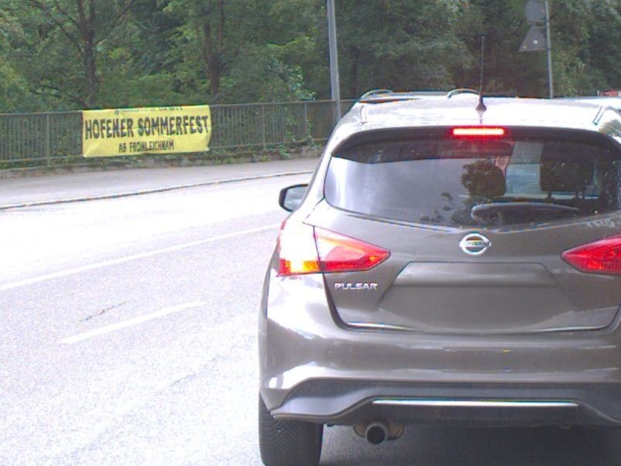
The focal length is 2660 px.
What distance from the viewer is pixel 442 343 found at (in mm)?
10126

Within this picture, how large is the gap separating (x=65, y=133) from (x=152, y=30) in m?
11.1

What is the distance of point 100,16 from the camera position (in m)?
57.2

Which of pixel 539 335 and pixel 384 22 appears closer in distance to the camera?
pixel 539 335

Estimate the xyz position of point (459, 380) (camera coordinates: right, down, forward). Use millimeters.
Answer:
(563, 553, 10065)

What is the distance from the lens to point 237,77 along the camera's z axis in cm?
5778

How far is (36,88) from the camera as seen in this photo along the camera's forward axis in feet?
192

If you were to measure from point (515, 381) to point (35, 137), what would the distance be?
4344 cm

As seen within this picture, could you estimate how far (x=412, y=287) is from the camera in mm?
10163

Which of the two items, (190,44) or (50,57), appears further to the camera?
(190,44)

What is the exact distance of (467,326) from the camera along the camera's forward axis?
10.1m

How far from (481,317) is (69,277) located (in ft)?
39.2

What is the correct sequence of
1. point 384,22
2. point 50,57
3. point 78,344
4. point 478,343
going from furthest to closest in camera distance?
point 384,22 > point 50,57 > point 78,344 > point 478,343

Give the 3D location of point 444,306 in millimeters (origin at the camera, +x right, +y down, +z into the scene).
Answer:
(514, 280, 10259)

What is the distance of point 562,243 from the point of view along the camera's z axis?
10.1 meters

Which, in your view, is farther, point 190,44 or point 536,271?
point 190,44

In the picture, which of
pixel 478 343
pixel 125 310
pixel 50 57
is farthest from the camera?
pixel 50 57

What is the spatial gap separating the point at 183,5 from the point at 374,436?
181ft

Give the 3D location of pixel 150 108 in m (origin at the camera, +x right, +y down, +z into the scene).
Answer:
(-3.15, -2.42, 52.04)

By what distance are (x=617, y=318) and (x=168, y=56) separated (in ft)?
189

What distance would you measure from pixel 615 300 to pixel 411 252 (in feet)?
2.59

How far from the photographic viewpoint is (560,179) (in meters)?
10.3

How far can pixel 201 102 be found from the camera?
56.7m
